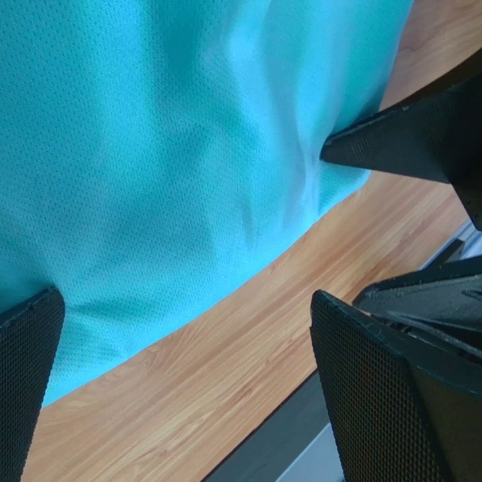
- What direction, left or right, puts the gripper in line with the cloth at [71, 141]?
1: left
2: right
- 1
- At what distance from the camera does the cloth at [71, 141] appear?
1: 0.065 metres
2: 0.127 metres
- 2
